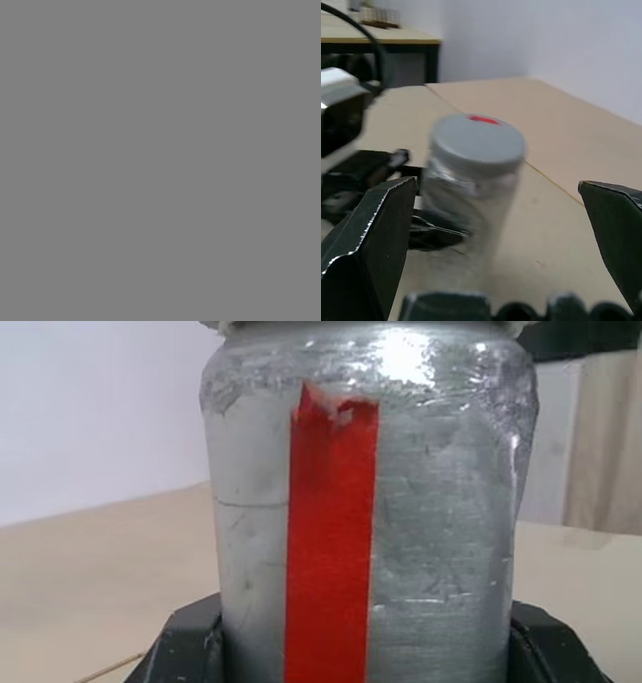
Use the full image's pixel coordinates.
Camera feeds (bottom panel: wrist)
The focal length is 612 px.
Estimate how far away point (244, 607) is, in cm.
7.5
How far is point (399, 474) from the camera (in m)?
0.06
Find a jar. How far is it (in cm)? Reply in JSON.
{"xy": [362, 652], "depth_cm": 6.7}
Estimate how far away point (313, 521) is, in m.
0.06
